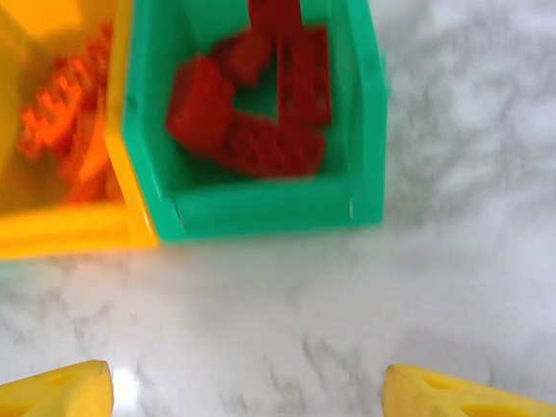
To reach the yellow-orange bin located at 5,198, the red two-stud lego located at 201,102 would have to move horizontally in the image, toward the left.
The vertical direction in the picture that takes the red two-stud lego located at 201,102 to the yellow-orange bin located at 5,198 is down.
